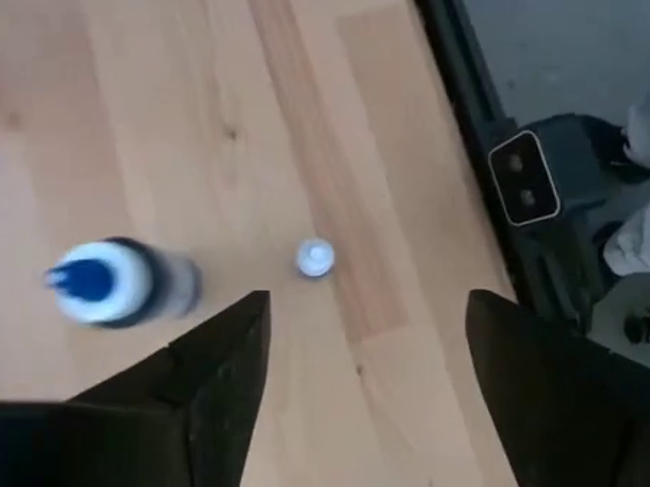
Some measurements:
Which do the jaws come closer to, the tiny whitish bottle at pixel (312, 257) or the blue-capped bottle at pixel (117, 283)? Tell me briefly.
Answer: the blue-capped bottle
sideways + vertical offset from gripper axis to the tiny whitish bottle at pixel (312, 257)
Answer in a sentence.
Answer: Move the gripper 0.011 m to the left and 0.030 m down.
